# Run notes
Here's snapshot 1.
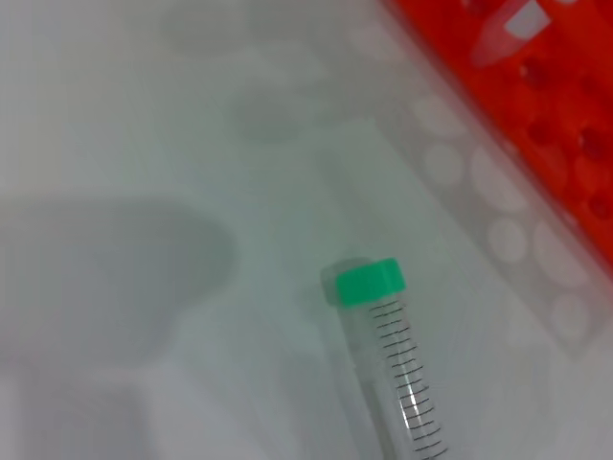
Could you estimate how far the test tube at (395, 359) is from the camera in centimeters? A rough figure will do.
18 cm

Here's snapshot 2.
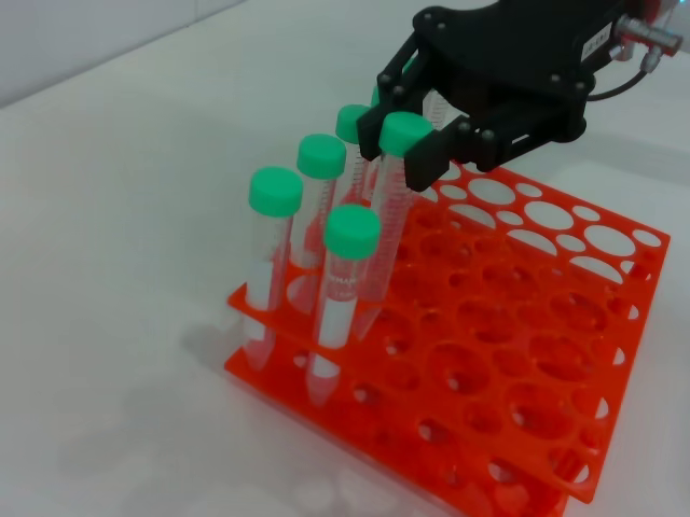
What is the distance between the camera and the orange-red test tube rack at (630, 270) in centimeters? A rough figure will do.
37 cm

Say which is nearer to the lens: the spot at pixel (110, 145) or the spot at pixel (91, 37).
the spot at pixel (110, 145)

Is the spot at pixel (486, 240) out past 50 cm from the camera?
no

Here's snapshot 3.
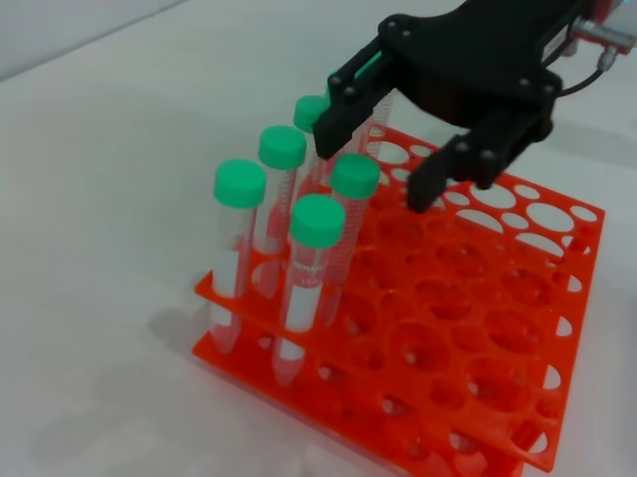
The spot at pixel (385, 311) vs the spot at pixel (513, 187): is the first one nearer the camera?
yes

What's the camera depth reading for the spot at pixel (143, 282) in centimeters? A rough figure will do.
34 cm

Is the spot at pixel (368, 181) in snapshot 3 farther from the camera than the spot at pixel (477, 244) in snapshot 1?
yes

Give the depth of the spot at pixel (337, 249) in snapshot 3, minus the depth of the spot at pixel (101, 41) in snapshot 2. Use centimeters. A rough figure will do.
-26 cm

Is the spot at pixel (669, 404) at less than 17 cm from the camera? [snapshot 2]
no

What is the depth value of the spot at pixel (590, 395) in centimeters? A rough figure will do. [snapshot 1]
20 cm

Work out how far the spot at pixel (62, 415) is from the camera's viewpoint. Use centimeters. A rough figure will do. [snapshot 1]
15 cm

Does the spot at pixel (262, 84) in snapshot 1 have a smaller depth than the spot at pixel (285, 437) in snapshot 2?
yes

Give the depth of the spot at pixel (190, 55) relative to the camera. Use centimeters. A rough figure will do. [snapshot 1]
19 cm

